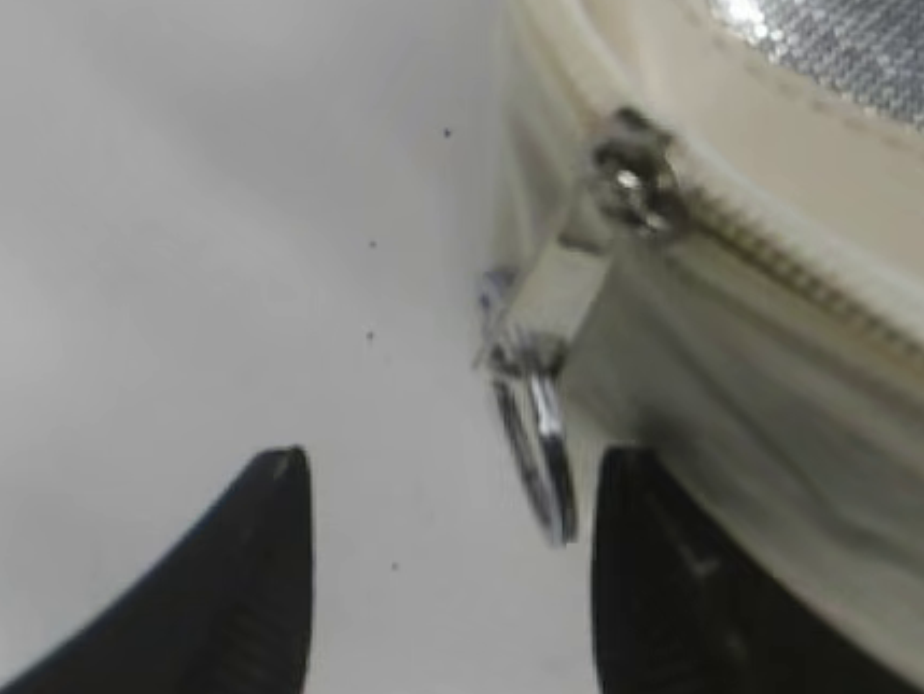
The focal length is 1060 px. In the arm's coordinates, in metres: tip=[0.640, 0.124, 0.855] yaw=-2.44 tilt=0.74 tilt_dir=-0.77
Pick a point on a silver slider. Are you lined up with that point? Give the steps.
Silver slider: pixel (634, 182)
Where the gripper would land, going straight down: (489, 585)
Error right in the picture ~ 0.018 m
Error up in the picture ~ 0.028 m
Picture right, in the arm's axes = (cos(yaw), sin(yaw)) = (cos(-2.44), sin(-2.44)) = (-0.764, -0.645)
Picture up, in the arm's axes = (-sin(yaw), cos(yaw)) = (0.645, -0.764)
Move = error right * picture right + error up * picture up = 0.018 * (-0.764, -0.645) + 0.028 * (0.645, -0.764) = (0.004, -0.033) m
New position = tip + move = (0.640, 0.124) + (0.004, -0.033) = (0.644, 0.091) m
Length of the move = sqrt(0.004**2 + (-0.033)**2) = 0.033 m
Lined up (within 0.02 m)? 0.033 >= 0.02, so no
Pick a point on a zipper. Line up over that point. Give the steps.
Zipper: pixel (817, 292)
Where the gripper would land, going straight down: (489, 585)
Error right in the picture ~ 0.032 m
Error up in the picture ~ 0.016 m
Picture right, in the arm's axes = (cos(yaw), sin(yaw)) = (cos(-2.44), sin(-2.44)) = (-0.764, -0.645)
Picture up, in the arm's axes = (-sin(yaw), cos(yaw)) = (0.645, -0.764)
Move = error right * picture right + error up * picture up = 0.032 * (-0.764, -0.645) + 0.016 * (0.645, -0.764) = (-0.014, -0.033) m
New position = tip + move = (0.640, 0.124) + (-0.014, -0.033) = (0.626, 0.091) m
Length of the move = sqrt((-0.014)**2 + (-0.033)**2) = 0.036 m
Already lined up (within 0.02 m)? 0.036 >= 0.02, so no
